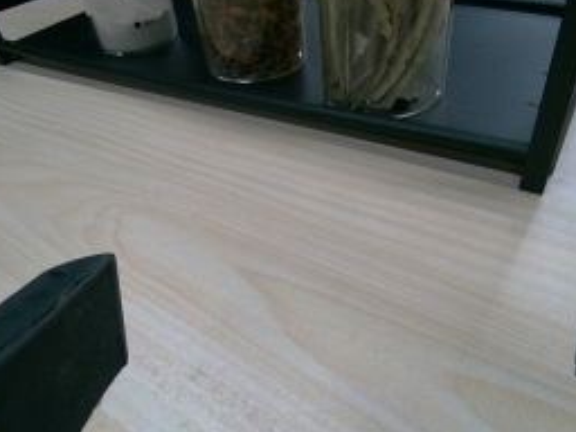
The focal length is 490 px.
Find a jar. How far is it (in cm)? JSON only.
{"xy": [385, 5], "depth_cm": 21.4}
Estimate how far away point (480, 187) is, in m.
0.217
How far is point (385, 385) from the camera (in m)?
0.149
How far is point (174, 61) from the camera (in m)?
0.328
